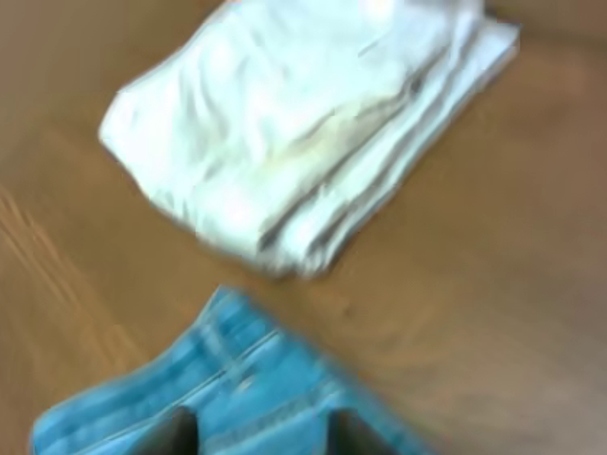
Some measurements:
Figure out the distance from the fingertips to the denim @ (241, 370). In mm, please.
199 mm
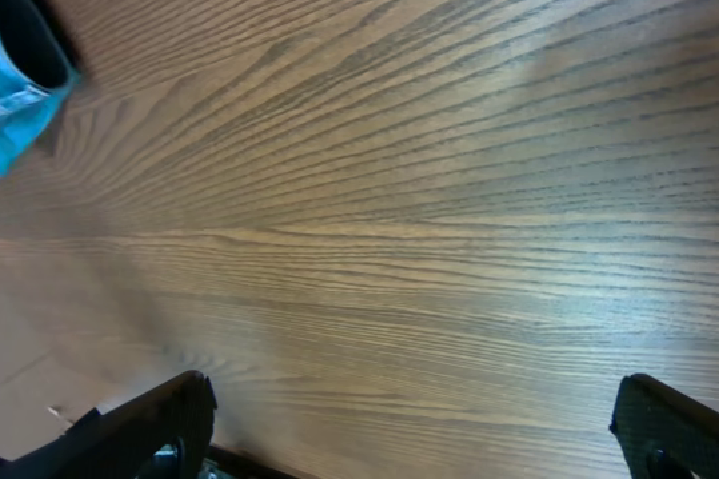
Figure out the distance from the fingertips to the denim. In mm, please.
432 mm
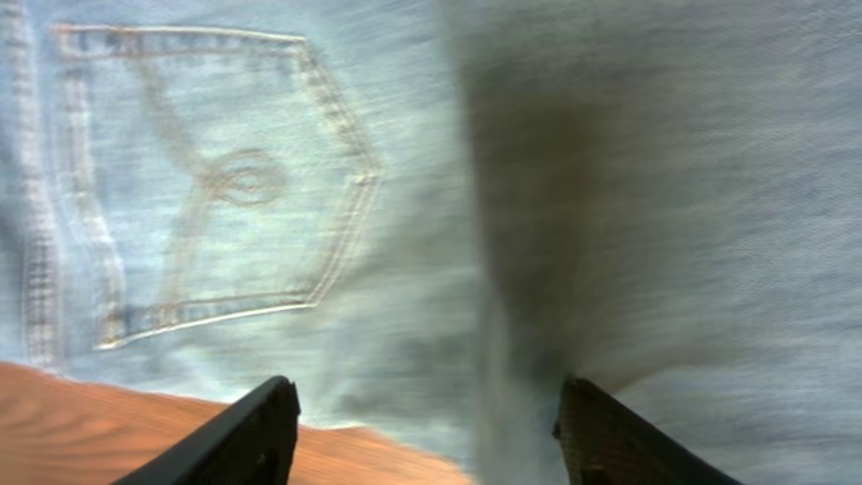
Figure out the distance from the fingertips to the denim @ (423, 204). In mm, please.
104 mm
